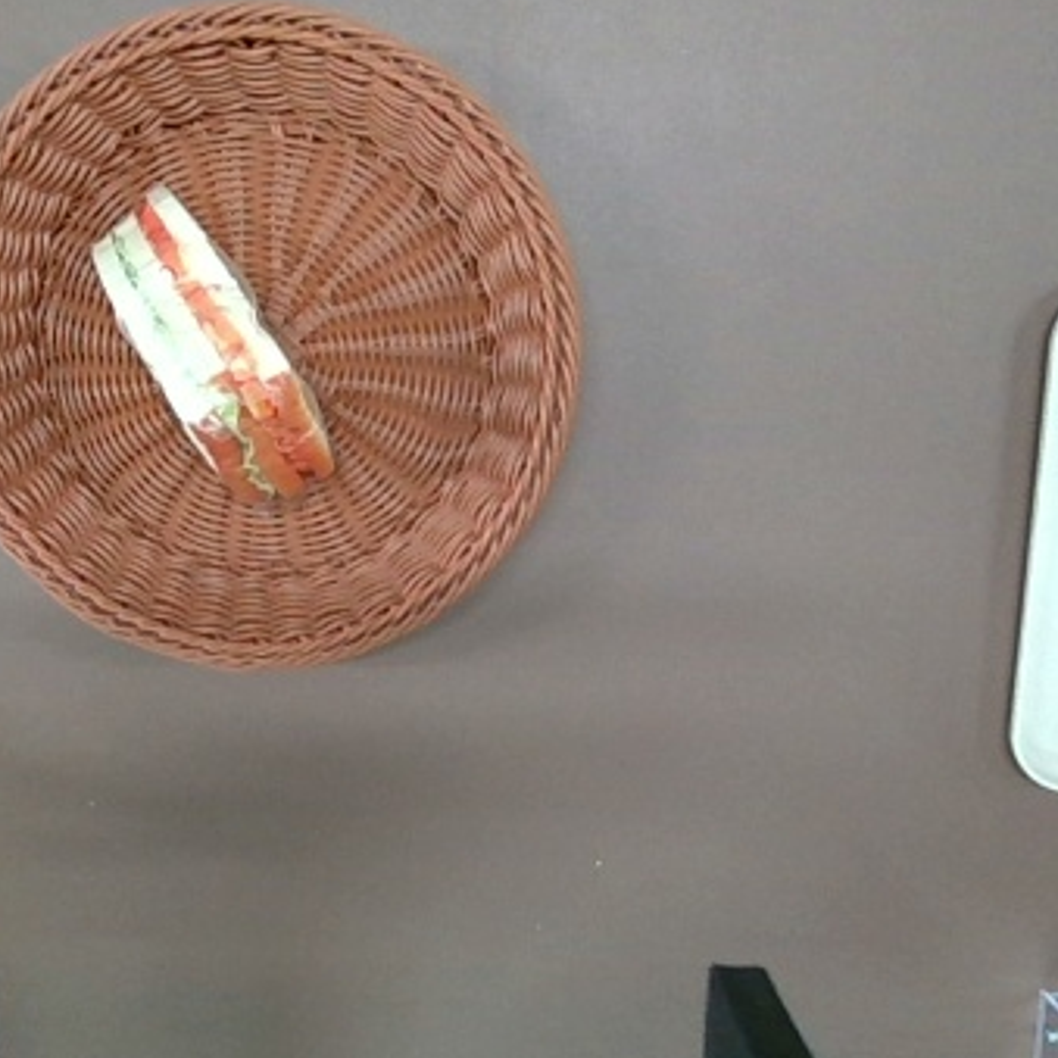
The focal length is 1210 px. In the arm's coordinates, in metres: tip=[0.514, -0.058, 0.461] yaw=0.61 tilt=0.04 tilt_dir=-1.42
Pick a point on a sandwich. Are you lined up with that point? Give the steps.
Sandwich: pixel (210, 338)
Going straight down, the gripper lands at: (433, 525)
Error right in the image ≈ -0.086 m
Error up in the image ≈ 0.090 m
Image right, in the arm's axes = (cos(yaw), sin(yaw)) = (cos(0.61), sin(0.61)) = (0.820, 0.573)
Image up, in the arm's axes = (-sin(yaw), cos(yaw)) = (-0.573, 0.820)
Move = error right × image right + error up × image up = -0.086 × (0.820, 0.573) + 0.090 × (-0.573, 0.820) = (-0.122, 0.025) m
Goal = tip + move = (0.514, -0.058) + (-0.122, 0.025) = (0.392, -0.033) m
Distance to move = √((-0.122)² + 0.025²) = 0.125 m
Lined up (within 0.02 m)? 0.125 ≥ 0.02, so no
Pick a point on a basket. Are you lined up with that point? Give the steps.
Basket: pixel (441, 504)
Going straight down, the gripper lands at: (433, 525)
Error right in the image ≈ 0.004 m
Error up in the image ≈ 0.009 m
Image right, in the arm's axes = (cos(yaw), sin(yaw)) = (cos(0.61), sin(0.61)) = (0.820, 0.573)
Image up, in the arm's axes = (-sin(yaw), cos(yaw)) = (-0.573, 0.820)
Move = error right × image right + error up × image up = 0.004 × (0.820, 0.573) + 0.009 × (-0.573, 0.820) = (-0.002, 0.010) m
Goal = tip + move = (0.514, -0.058) + (-0.002, 0.010) = (0.512, -0.048) m
Distance to move = √((-0.002)² + 0.010²) = 0.010 m
Lined up (within 0.02 m)? 0.010 < 0.02, so yes
